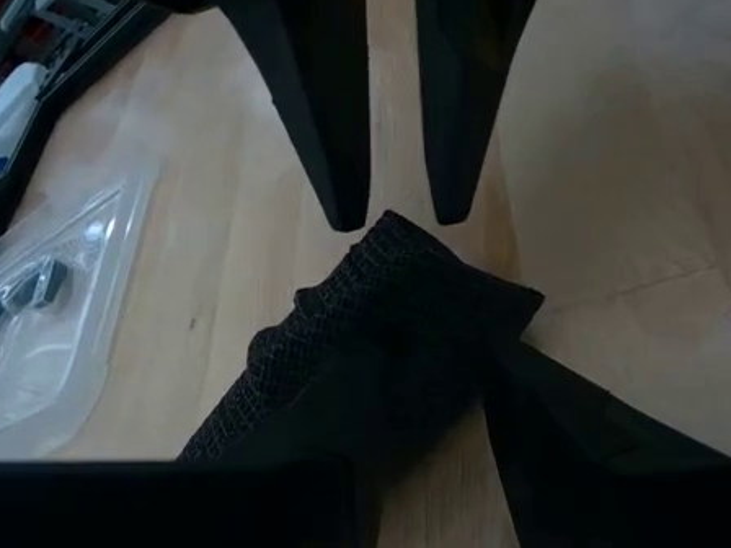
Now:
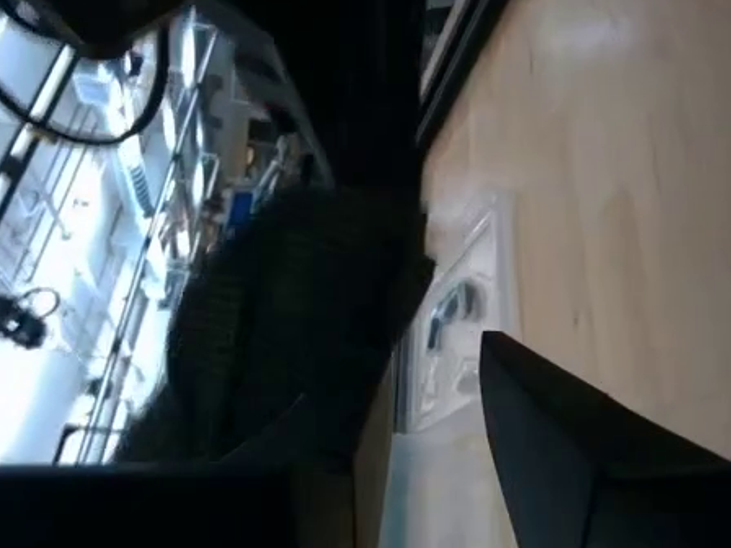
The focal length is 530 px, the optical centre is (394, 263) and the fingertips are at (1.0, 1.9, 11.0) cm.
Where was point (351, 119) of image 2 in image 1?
out of view
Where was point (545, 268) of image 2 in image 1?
[171, 253]
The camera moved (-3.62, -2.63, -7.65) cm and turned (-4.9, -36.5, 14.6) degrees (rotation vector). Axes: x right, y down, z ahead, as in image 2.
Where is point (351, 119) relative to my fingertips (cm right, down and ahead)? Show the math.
In image 1: out of view, so can't triangulate
Depth ~ 12.9 cm
Right of the camera = (x - centre x) * depth / focal length = (351 - 394) * 12.9 / 530 = -1.0 cm
Down from the camera = (y - centre y) * depth / focal length = (119 - 263) * 12.9 / 530 = -3.5 cm
From the fingertips = (right, down, depth) - fingertips = (-1.0, -3.5, 12.9) - (1.0, 1.9, 11.0) = (-2.0, -5.4, 1.9) cm
Between the fingers? no
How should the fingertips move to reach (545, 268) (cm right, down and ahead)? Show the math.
In image 1: (171, 253)
Lens distortion: small
With the camera's turn undone = (171, 253) rotated by (4.9, 36.5, -14.6) degrees = (518, 219)
Shift in y = 219 - 268 = -49 px
Pixels from centre = 219 - 263 = -44 px
Depth = (focal length * move down - pixels from centre * move ahead) / shift = (530 * (-2.63) - (-44) * (-7.65)) / (-49) = (-1393.9 - 336.6) / (-49) = -1730.5 / (-49) = 35.3 cm
Right of the camera = (x - centre x) * depth / focal length = (545 - 394) * 35.3 / 530 = 10.1 cm
Down from the camera = (y - centre y) * depth / focal length = (268 - 263) * 35.3 / 530 = 0.3 cm
From the fingertips = (right, down, depth) - fingertips = (10.1, 0.3, 35.3) - (1.0, 1.9, 11.0) = (9.1, -1.6, 24.3) cm
Between the fingers? no
